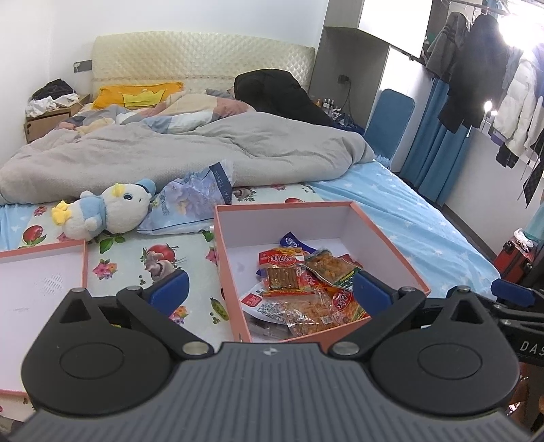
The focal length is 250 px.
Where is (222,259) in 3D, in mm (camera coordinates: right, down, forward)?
(-91, 83, 454)

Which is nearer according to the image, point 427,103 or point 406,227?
point 406,227

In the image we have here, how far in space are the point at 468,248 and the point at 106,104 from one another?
2067 millimetres

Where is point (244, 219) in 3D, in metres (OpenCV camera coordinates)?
(-0.059, 0.012, 0.550)

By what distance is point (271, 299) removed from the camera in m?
0.425

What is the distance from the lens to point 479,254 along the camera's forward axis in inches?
28.59

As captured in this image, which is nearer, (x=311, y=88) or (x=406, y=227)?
(x=406, y=227)

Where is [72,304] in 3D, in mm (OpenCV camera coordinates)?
(-75, 34, 69)

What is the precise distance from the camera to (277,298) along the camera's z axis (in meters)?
0.432

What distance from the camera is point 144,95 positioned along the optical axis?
1.405 m

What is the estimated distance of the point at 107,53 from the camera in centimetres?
133.7

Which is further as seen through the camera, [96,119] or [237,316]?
[96,119]

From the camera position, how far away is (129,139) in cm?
80.4

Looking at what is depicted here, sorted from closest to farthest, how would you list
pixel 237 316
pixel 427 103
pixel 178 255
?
pixel 237 316
pixel 178 255
pixel 427 103

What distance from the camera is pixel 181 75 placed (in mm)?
1666

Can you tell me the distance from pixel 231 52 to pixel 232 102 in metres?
0.915

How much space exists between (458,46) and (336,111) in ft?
4.380

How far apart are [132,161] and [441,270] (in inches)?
38.59

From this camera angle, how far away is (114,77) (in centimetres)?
145.8

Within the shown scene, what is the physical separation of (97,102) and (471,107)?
2.416 m

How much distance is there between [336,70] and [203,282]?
2.278m

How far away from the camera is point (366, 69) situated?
6.191 ft

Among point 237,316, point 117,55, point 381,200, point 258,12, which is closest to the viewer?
point 237,316
